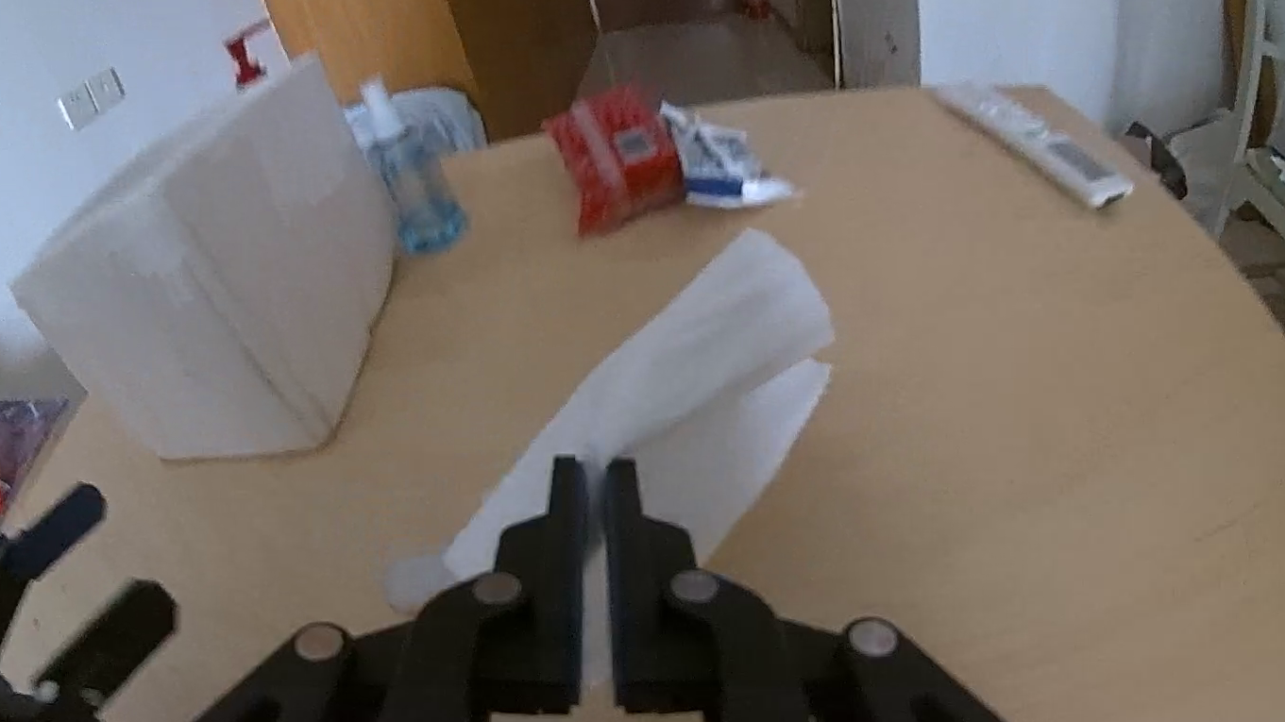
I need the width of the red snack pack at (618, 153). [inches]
2.7 inches

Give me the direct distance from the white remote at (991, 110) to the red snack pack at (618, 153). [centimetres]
28.7 centimetres

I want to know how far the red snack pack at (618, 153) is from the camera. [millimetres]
351 millimetres

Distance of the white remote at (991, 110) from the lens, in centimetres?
33.4 centimetres

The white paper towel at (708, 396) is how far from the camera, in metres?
0.133 metres

